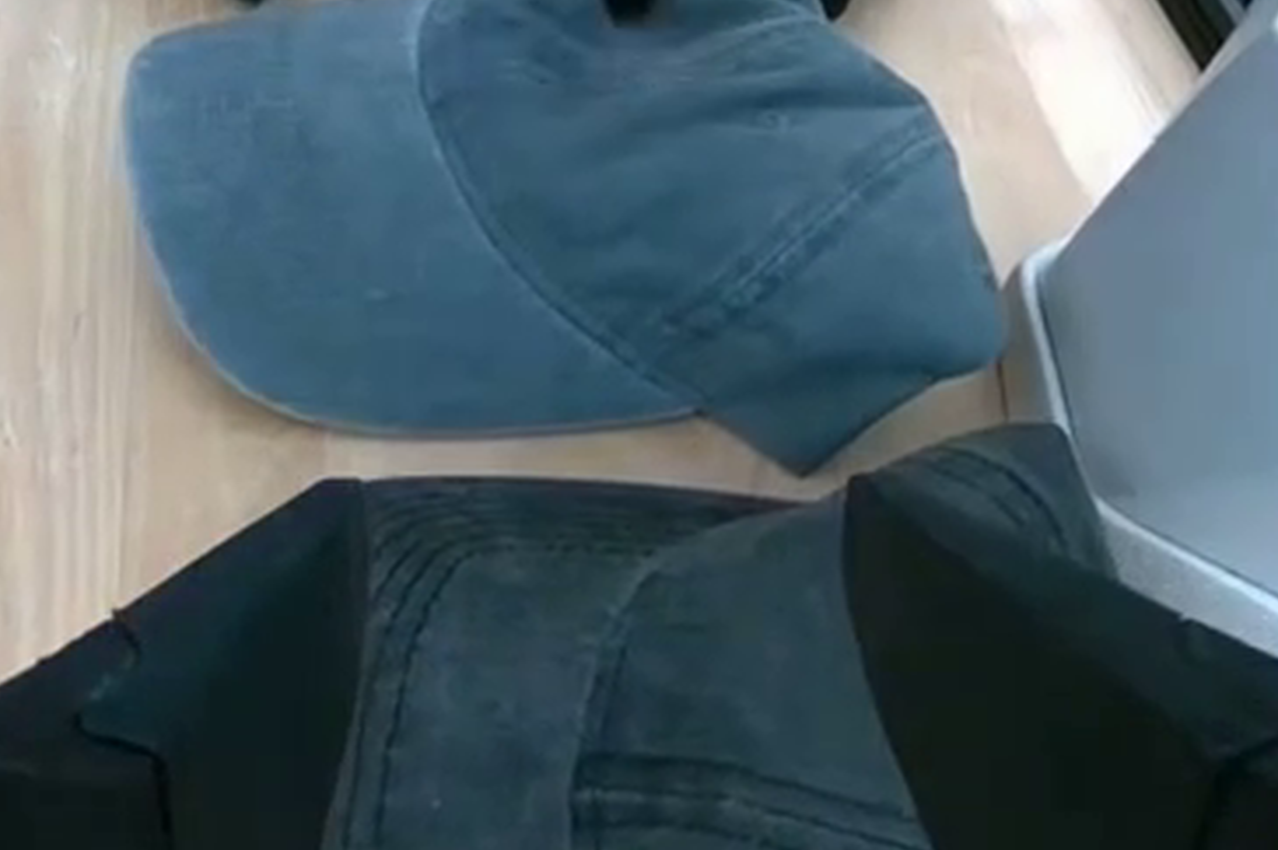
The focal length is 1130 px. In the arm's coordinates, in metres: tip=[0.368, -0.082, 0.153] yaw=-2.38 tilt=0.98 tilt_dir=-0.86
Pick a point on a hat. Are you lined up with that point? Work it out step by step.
Hat: pixel (526, 218)
Where the gripper would land if lowered vertically: (508, 789)
Error right in the picture ≈ 0.004 m
Error up in the picture ≈ 0.119 m
Picture right, in the arm's axes = (cos(yaw), sin(yaw)) = (cos(-2.38), sin(-2.38)) = (-0.724, -0.690)
Picture up, in the arm's axes = (-sin(yaw), cos(yaw)) = (0.690, -0.724)
Move = error right × picture right + error up × picture up = 0.004 × (-0.724, -0.690) + 0.119 × (0.690, -0.724) = (0.079, -0.089) m
Goal = tip + move = (0.368, -0.082) + (0.079, -0.089) = (0.447, -0.171) m
Length of the move = √(0.079² + (-0.089)²) = 0.119 m
Lined up (within 0.02 m)? 0.119 ≥ 0.02, so no
